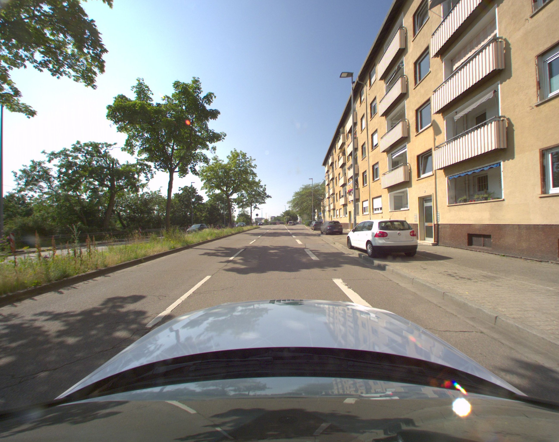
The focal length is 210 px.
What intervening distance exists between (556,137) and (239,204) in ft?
135

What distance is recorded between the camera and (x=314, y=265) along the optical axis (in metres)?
7.14

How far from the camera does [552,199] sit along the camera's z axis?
239 inches

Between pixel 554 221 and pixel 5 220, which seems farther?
pixel 5 220

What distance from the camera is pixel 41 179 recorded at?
58.9ft

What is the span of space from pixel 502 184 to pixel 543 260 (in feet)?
8.92

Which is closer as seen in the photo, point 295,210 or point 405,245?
point 405,245

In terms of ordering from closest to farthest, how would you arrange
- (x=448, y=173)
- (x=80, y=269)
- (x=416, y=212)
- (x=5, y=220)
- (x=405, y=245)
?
(x=80, y=269)
(x=405, y=245)
(x=448, y=173)
(x=416, y=212)
(x=5, y=220)

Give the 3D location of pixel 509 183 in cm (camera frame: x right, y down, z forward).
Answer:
(781, -124, 724)

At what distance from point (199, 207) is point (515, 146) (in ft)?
177

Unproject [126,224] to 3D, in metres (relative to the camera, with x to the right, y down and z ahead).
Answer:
(-22.25, 0.66, 29.71)

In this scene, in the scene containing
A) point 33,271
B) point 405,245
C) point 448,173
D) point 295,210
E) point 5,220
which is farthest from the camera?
point 295,210

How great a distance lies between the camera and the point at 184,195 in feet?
149

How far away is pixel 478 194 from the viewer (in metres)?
8.29

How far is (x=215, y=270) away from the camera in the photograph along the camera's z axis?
6.46 metres

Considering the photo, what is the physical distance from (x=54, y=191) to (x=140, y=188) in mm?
9335

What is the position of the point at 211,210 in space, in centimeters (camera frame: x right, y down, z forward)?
(-2002, -265, 5819)

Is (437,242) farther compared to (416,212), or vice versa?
(416,212)

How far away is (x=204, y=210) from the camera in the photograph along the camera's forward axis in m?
58.4

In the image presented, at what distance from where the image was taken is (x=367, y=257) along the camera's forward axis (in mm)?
8197

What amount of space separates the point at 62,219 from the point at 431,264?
28139mm

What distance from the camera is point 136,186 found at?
25.0 metres

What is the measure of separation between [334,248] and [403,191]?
8.41m
